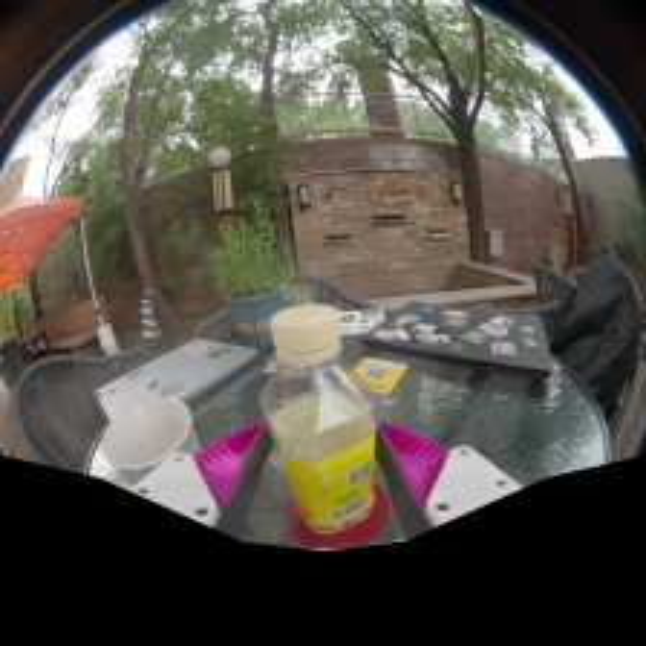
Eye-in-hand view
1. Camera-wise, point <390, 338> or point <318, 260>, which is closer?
Closer: point <390, 338>
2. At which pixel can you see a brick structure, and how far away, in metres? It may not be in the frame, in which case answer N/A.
<376, 209>, 2.97 m
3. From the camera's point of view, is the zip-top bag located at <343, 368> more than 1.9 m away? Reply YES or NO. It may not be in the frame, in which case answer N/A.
N/A
